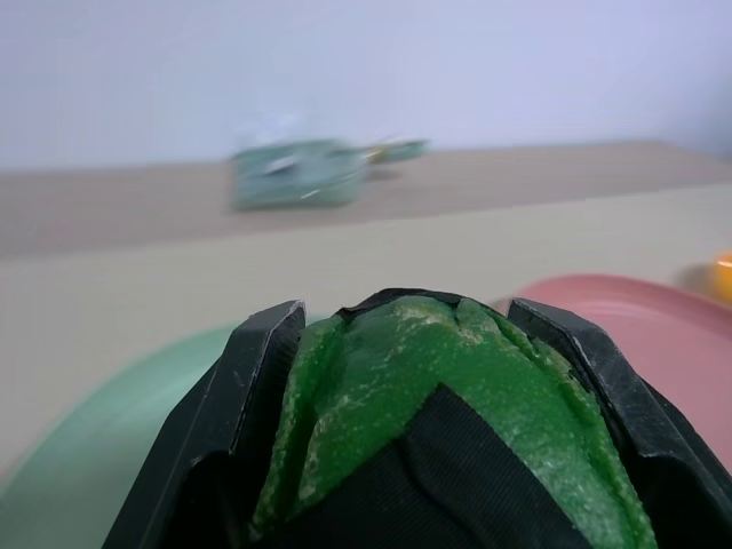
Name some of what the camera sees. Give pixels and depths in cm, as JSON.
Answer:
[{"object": "ball", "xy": [423, 402], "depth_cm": 5.8}]

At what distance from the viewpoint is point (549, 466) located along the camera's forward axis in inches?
2.21

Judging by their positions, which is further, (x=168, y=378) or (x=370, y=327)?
(x=168, y=378)

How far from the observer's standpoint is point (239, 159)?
53.7cm

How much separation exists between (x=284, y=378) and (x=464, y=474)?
1.33 inches

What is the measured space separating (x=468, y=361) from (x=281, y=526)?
0.032m

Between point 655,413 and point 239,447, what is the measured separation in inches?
2.26

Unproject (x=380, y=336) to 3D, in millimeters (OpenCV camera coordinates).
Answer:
(2, 9, 69)

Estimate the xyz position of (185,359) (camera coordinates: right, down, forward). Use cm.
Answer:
(-8.7, 4.0, 21.7)

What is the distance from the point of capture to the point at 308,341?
0.239 feet

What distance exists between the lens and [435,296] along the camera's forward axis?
86mm

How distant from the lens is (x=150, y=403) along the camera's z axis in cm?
19.7

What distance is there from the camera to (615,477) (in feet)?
0.186

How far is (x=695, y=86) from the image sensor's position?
0.832 m

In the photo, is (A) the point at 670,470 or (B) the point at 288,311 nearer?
(A) the point at 670,470

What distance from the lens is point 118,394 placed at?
0.633 feet

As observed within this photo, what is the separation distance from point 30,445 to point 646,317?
1.152 ft

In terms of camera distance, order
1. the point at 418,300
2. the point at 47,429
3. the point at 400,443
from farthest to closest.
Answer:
1. the point at 47,429
2. the point at 418,300
3. the point at 400,443
